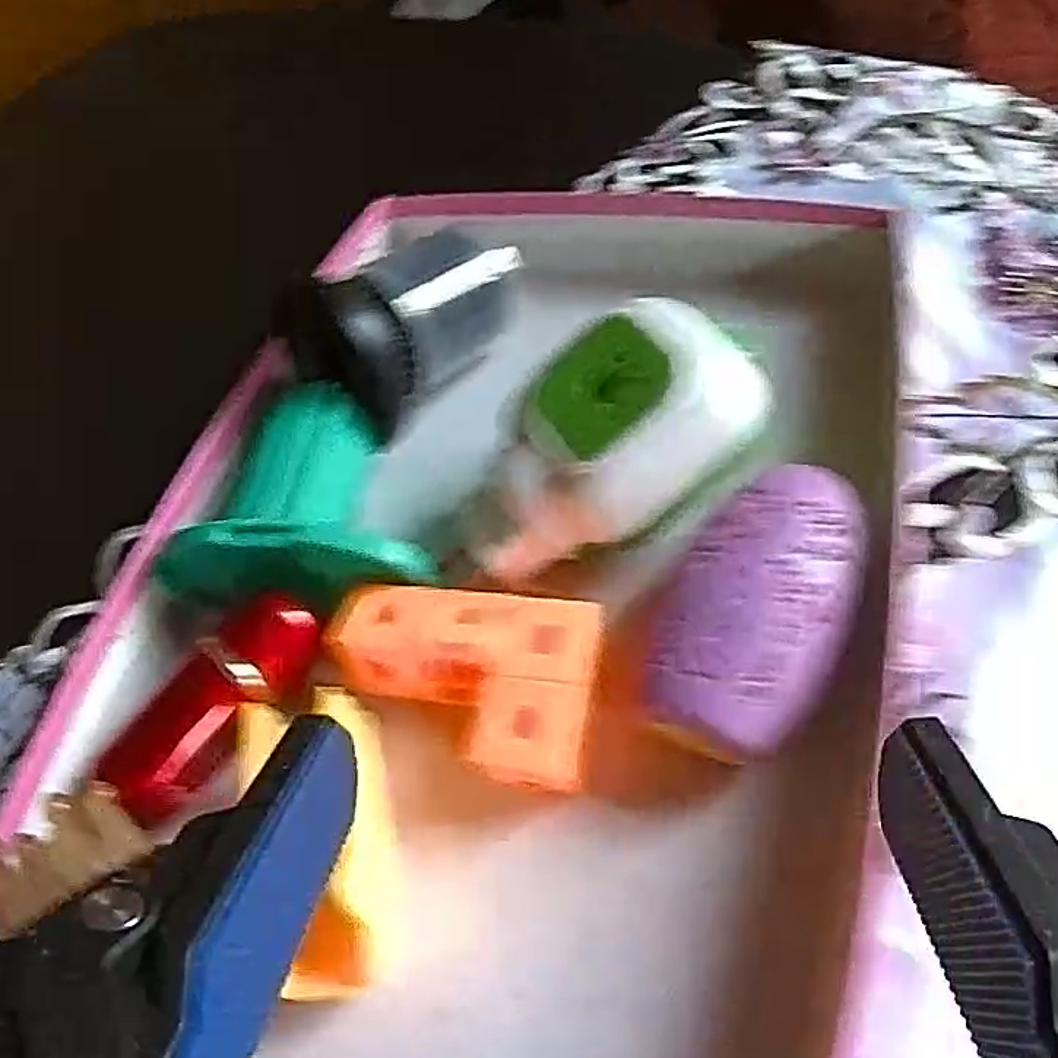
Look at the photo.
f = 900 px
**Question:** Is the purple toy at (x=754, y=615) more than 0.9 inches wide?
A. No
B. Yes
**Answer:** B

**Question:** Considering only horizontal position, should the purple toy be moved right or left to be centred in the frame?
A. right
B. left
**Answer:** B

